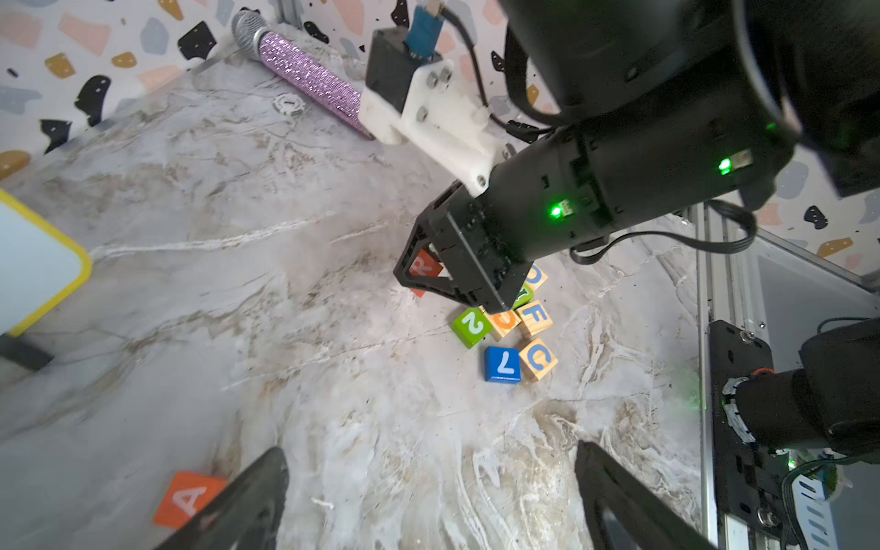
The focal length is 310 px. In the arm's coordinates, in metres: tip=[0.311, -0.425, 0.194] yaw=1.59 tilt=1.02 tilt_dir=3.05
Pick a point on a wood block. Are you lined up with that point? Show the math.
Wood block: pixel (536, 319)
Spot straight below the gripper: (395, 476)
Error right in the picture ≈ 0.136 m
Error up in the picture ≈ 0.131 m
Picture right, in the arm's axes = (cos(yaw), sin(yaw)) = (cos(1.59), sin(1.59)) = (-0.019, 1.000)
Picture up, in the arm's axes = (-sin(yaw), cos(yaw)) = (-1.000, -0.019)
Move = error right · picture right + error up · picture up = 0.136 · (-0.019, 1.000) + 0.131 · (-1.000, -0.019) = (-0.134, 0.134) m
Target = tip + move = (0.311, -0.425) + (-0.134, 0.134) = (0.177, -0.291) m
Length of the move = √((-0.134)² + 0.134²) = 0.190 m
Lined up (within 0.02 m)? 0.190 ≥ 0.02, so no
